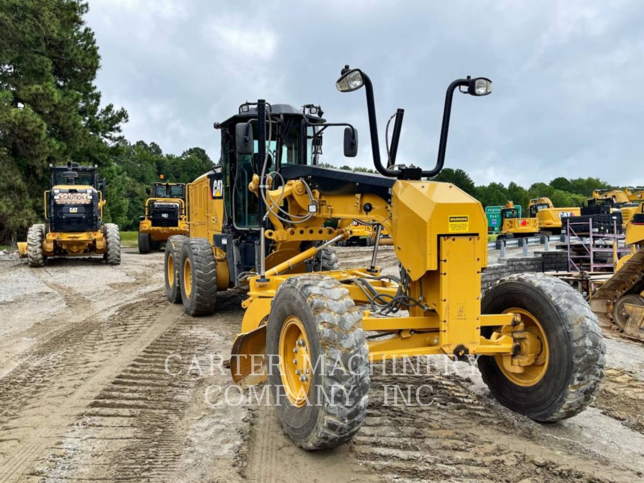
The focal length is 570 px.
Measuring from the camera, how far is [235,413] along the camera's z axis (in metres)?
4.43

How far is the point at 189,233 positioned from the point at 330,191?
6.68 metres

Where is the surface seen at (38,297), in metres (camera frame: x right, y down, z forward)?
(-5.42, 1.08, 10.74)

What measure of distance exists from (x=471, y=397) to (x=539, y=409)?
2.39 ft

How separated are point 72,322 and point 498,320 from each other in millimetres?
6414

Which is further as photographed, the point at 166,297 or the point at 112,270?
the point at 112,270

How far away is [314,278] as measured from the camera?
3873mm

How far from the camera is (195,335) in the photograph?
7.22 m

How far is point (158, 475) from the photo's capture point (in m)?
3.43

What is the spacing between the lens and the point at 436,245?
3699 millimetres

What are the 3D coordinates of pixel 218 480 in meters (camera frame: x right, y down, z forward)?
(-0.62, 1.42, 3.38)

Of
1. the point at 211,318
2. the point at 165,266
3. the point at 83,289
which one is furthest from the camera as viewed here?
the point at 83,289

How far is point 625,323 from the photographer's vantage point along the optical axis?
8.40 metres

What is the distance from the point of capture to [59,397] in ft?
15.8

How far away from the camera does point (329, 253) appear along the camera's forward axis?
8.26 meters

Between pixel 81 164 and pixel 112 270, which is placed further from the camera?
pixel 81 164

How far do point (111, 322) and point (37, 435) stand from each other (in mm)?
4188

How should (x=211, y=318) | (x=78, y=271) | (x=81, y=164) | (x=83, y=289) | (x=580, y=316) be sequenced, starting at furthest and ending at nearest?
(x=81, y=164) → (x=78, y=271) → (x=83, y=289) → (x=211, y=318) → (x=580, y=316)

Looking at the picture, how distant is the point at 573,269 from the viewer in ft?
44.2

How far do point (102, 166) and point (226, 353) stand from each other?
74.6ft

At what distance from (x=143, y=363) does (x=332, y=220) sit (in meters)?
2.45

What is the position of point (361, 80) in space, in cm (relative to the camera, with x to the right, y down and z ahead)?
(28, -115, 402)

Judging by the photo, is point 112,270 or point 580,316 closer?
point 580,316
